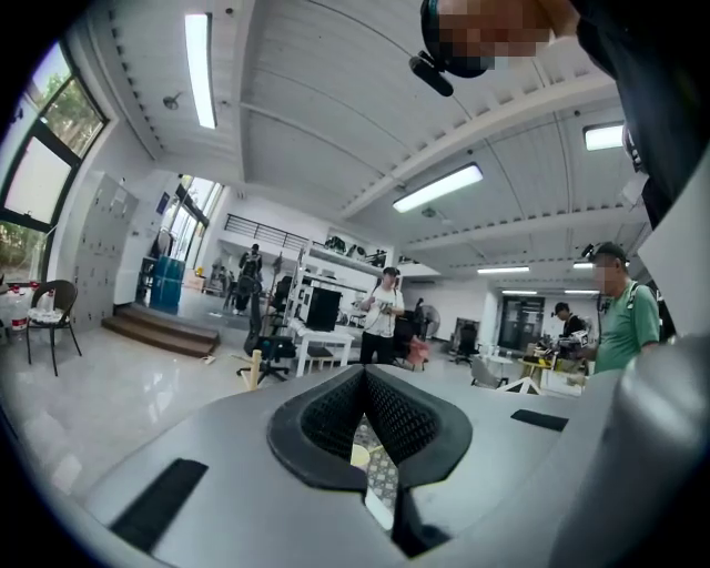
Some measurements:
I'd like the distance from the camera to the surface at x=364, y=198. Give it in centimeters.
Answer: ~243.7 cm.
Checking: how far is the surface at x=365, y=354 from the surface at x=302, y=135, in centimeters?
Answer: ~283.0 cm.
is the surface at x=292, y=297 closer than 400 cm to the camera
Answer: Yes.
